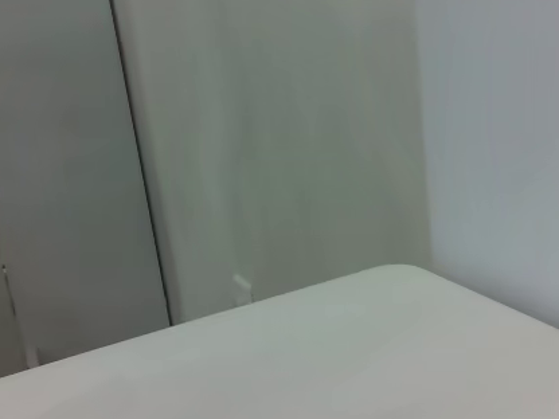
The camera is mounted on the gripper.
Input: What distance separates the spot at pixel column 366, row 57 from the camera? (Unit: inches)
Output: around 42 inches
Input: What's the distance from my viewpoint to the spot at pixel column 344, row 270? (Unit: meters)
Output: around 1.28 meters
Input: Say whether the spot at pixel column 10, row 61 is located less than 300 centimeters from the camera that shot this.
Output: yes
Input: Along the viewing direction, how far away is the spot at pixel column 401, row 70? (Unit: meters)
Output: around 1.01 meters
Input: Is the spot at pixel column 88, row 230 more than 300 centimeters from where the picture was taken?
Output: no
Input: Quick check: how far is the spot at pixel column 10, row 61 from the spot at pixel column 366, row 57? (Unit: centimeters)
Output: around 115 centimeters
